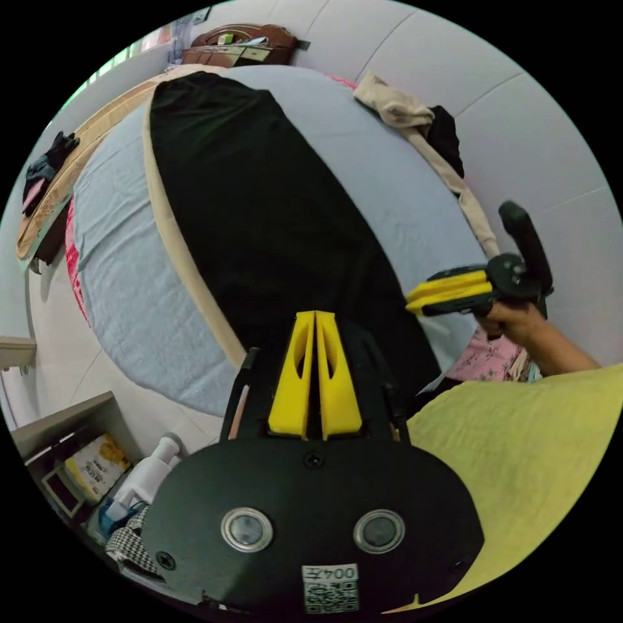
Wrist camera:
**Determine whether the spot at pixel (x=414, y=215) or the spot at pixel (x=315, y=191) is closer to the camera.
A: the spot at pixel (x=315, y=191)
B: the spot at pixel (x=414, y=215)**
A

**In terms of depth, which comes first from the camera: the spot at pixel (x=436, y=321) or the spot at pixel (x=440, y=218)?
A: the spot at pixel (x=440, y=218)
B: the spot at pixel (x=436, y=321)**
B

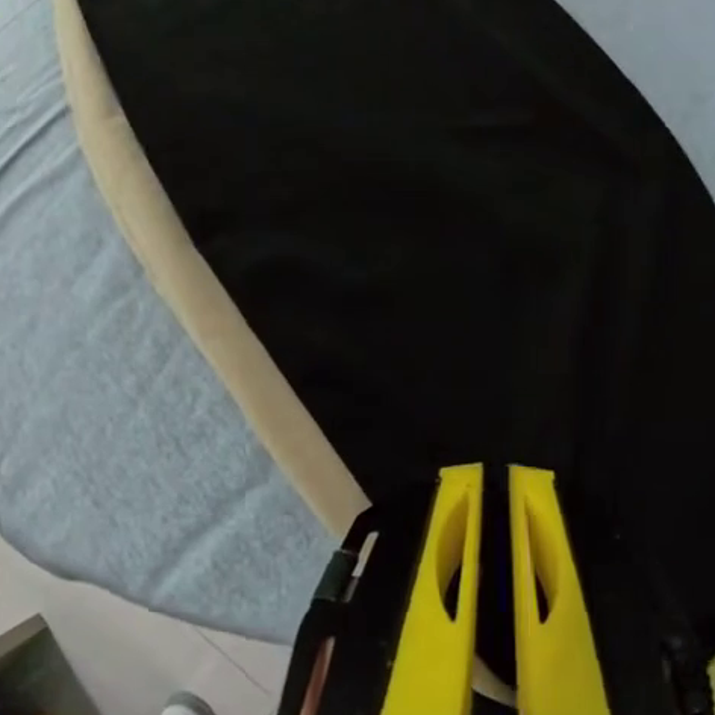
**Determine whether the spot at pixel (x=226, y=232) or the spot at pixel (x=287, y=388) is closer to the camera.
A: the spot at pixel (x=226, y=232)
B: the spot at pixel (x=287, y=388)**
B

